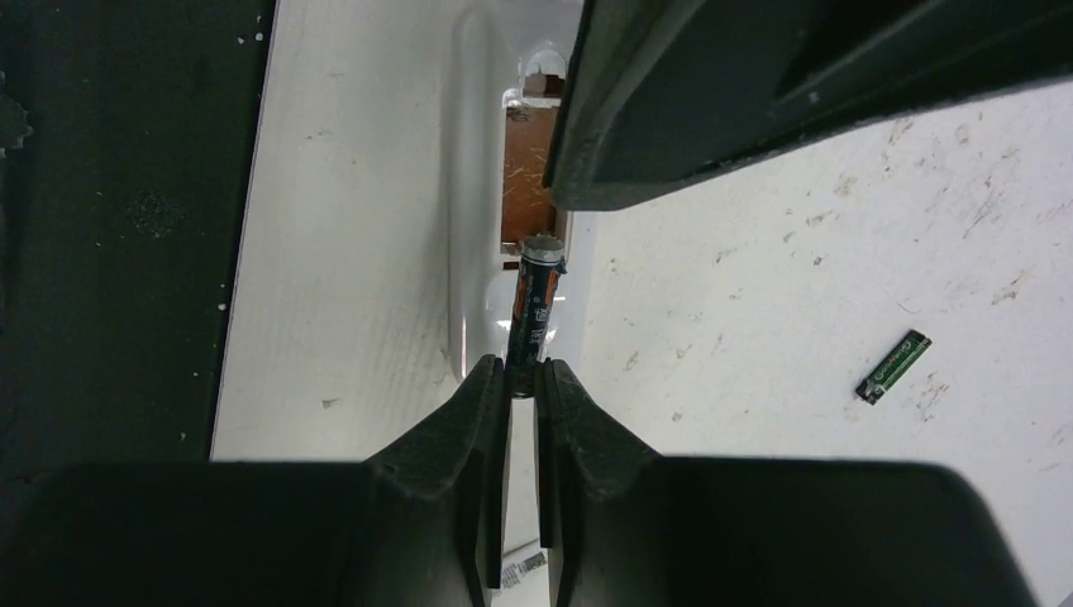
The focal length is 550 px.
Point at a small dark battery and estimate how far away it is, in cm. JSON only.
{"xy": [542, 266], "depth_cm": 12.9}
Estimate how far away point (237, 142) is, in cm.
16.3
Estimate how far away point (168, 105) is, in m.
0.15
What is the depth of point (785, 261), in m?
0.23
